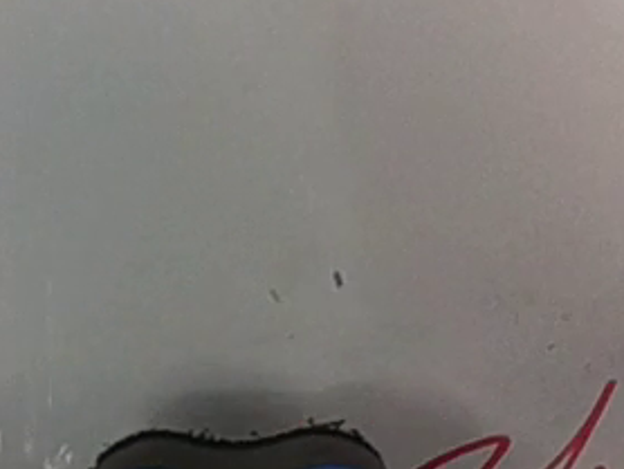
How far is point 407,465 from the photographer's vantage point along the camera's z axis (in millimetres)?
128

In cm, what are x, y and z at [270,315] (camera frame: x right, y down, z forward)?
(-0.6, 1.1, 10.7)

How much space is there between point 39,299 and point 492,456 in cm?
8.3

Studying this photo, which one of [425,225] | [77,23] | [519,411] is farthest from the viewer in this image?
[519,411]

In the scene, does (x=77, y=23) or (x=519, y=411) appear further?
(x=519, y=411)

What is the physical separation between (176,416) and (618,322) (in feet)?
0.240

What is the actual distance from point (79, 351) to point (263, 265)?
29 millimetres

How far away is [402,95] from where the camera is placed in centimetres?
9.4

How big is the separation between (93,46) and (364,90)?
0.108 ft

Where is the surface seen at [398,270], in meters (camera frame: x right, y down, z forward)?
(0.012, 0.005, 0.107)

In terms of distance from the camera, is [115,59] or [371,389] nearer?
[115,59]

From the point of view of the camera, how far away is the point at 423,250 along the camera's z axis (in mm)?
106

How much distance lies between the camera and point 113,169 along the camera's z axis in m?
0.091

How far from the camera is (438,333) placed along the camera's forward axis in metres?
0.114

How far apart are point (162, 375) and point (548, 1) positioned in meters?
0.074

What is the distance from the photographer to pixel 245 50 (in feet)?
0.286

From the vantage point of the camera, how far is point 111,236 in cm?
9.6

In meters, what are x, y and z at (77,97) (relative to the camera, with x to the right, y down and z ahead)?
(-0.027, -0.016, 0.086)

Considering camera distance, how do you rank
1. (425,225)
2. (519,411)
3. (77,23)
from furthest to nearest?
(519,411)
(425,225)
(77,23)

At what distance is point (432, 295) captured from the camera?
0.110 metres

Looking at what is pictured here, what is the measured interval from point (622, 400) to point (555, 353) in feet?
0.073

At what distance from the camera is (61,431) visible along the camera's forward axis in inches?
4.36
